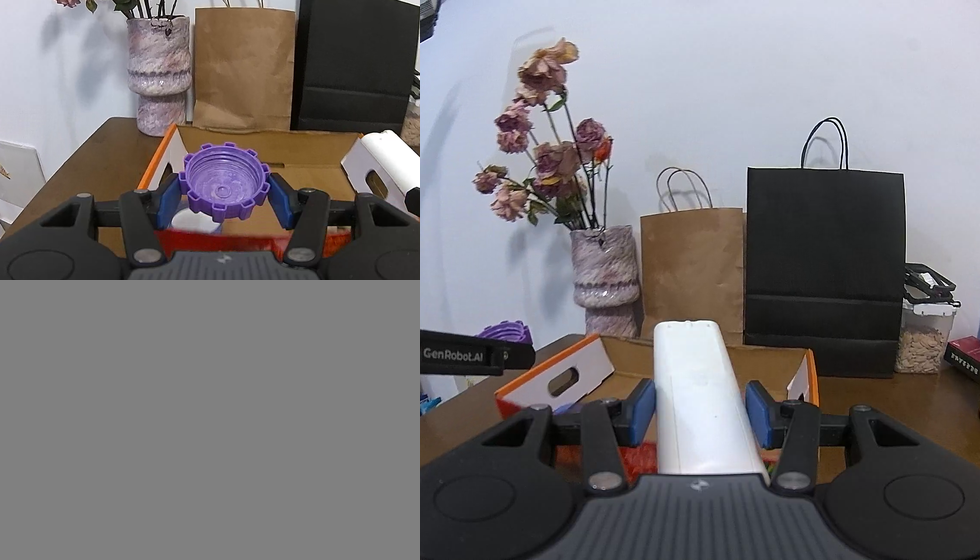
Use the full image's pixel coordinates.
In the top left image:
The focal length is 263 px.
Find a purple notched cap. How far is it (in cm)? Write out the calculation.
Pixel: (225, 182)
Opposite edges: (181, 185), (267, 180)
Span in pixels = √((267 - 181)² + (185 - 180)²) = 86 px
True span ≈ 4.8 cm
Depth = focal length × true span / span in pixels = 263 × 4.8 / 86 = 14.7 cm
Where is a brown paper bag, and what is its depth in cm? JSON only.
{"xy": [245, 70], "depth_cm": 51.5}
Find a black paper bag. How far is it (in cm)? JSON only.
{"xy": [357, 59], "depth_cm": 45.0}
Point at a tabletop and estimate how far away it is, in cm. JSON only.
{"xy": [99, 161], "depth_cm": 42.9}
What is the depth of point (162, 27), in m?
0.439
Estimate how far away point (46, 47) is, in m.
0.583
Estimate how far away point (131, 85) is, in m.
0.488
